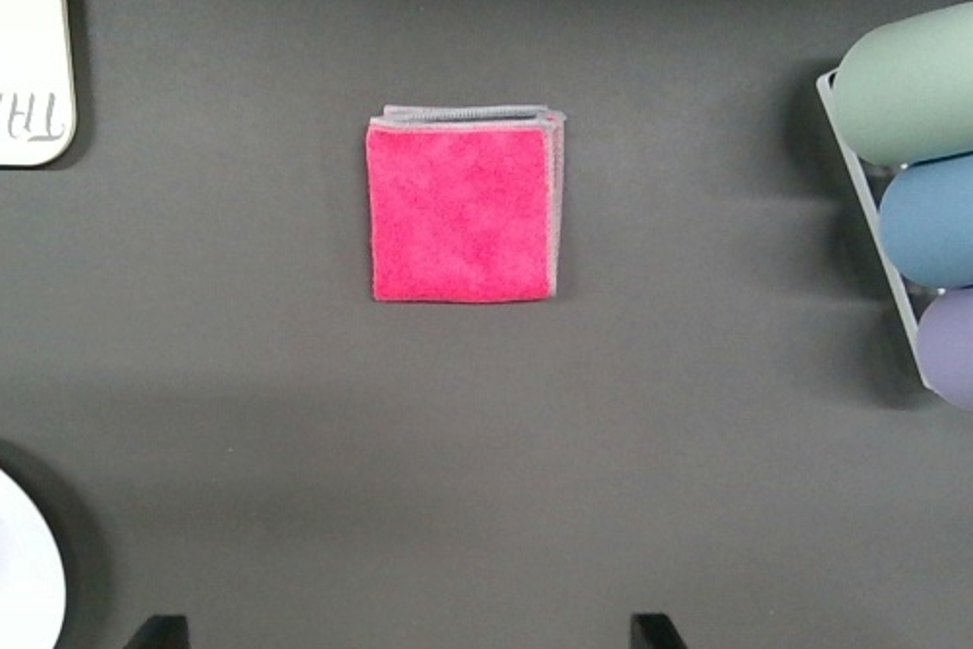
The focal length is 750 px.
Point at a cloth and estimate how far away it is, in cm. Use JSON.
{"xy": [464, 208], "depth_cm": 48.2}
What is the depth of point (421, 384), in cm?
52.2
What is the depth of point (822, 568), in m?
0.534
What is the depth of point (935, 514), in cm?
52.2
